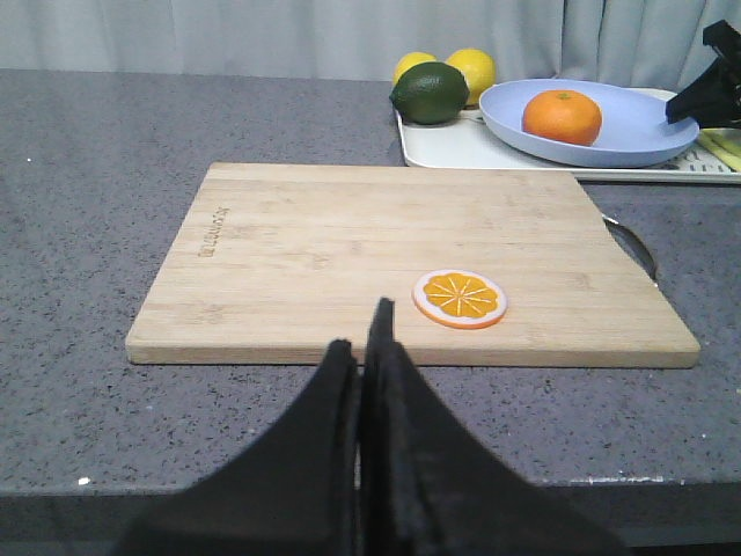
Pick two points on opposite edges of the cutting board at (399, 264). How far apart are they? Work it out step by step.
True size ≈ 32.5 cm
Edge pixels: (164, 263), (641, 267)
Apparent size = √((641 − 164)² + (267 − 263)²) = 477 px
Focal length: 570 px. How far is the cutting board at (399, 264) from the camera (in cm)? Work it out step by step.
Distance from the camera = focal length × true size / apparent size = 570 × 32.5 / 477 = 38.8 cm
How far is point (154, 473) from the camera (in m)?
0.266
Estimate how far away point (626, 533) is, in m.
0.286
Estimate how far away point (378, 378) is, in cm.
10.8
